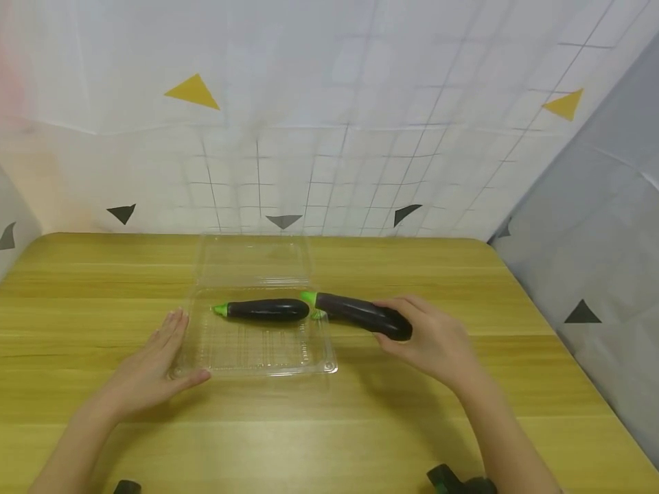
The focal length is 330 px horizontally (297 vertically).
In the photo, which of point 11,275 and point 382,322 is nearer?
point 382,322

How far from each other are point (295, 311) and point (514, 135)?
50.5cm

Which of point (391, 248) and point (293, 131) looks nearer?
point (293, 131)

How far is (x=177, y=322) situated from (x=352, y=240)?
1.425ft

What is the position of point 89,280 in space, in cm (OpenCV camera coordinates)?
(-44.9, 7.0, 55.1)

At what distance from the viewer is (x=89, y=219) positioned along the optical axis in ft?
1.953

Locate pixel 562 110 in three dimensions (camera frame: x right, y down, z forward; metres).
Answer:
(0.370, -0.242, 0.590)

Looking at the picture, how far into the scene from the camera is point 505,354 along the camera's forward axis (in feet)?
1.914

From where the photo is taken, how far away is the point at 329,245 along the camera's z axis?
0.715 meters

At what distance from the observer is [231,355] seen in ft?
1.629

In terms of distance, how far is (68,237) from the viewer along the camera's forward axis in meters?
0.615

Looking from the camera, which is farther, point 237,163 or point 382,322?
point 237,163

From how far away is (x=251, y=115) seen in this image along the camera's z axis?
0.485 metres

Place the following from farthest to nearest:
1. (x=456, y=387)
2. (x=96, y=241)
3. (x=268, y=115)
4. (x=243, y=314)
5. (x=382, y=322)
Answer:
1. (x=96, y=241)
2. (x=243, y=314)
3. (x=268, y=115)
4. (x=382, y=322)
5. (x=456, y=387)

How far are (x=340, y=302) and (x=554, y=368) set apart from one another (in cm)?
38.1

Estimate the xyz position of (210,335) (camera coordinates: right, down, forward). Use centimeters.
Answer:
(-19.6, 16.2, 51.5)

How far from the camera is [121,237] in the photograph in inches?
25.47

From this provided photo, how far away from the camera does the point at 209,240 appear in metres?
0.681

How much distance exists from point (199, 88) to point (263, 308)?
15.52 inches

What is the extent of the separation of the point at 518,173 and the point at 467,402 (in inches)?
19.86

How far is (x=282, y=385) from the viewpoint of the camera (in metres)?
0.481

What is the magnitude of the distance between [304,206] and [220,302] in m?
0.272

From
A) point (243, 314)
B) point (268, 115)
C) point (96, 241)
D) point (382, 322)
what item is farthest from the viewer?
point (96, 241)
